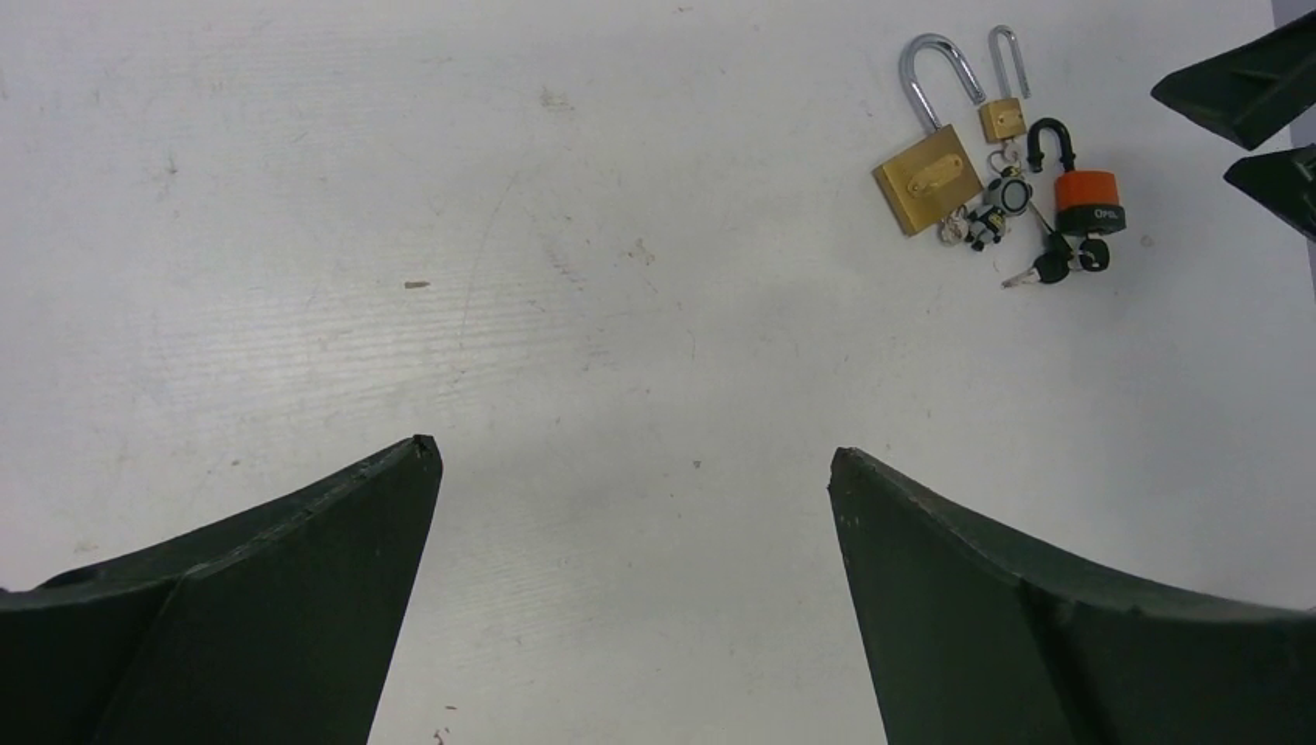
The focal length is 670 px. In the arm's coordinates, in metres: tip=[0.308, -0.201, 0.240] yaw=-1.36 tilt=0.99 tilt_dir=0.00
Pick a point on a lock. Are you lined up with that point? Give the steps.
Lock: pixel (930, 182)
Going straight down, the gripper lands at: (517, 437)
Error right in the image ~ 0.257 m
Error up in the image ~ 0.167 m
Image right, in the arm's axes = (cos(yaw), sin(yaw)) = (cos(-1.36), sin(-1.36)) = (0.209, -0.978)
Image up, in the arm's axes = (-sin(yaw), cos(yaw)) = (0.978, 0.209)
Move = error right * image right + error up * image up = 0.257 * (0.209, -0.978) + 0.167 * (0.978, 0.209) = (0.217, -0.216) m
Target = tip + move = (0.308, -0.201) + (0.217, -0.216) = (0.525, -0.417) m
Distance to move = sqrt(0.217**2 + (-0.216)**2) = 0.306 m
Lined up (within 0.02 m)? 0.306 >= 0.02, so no
